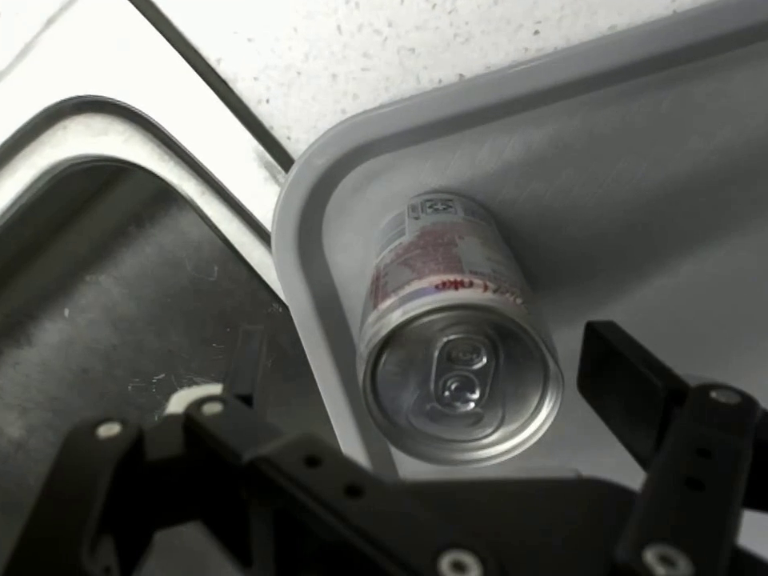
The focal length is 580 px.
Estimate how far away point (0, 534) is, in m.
0.48
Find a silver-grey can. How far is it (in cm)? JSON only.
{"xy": [459, 373], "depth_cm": 15.8}
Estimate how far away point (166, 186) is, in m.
0.27
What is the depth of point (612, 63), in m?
0.21
